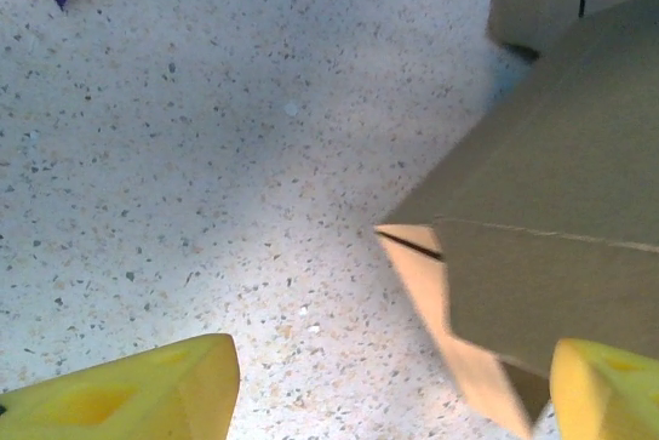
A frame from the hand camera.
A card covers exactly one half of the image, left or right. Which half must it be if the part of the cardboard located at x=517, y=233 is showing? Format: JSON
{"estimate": "left"}
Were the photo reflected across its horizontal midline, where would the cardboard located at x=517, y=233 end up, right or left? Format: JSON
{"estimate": "right"}
